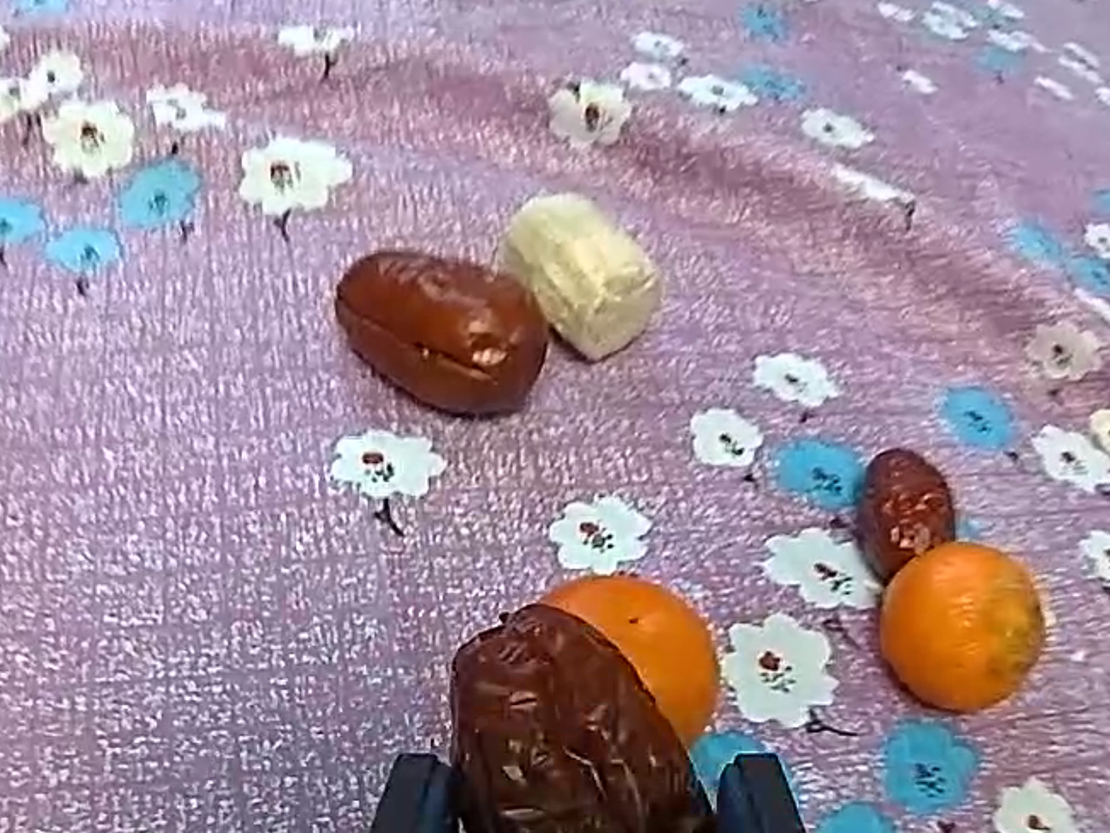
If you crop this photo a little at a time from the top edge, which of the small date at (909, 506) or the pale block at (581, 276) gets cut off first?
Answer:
the pale block
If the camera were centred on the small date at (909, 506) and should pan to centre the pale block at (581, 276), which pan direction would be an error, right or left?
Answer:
right
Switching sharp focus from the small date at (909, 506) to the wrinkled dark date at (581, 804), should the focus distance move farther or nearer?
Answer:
nearer
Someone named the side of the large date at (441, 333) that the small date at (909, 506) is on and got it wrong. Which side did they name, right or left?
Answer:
left
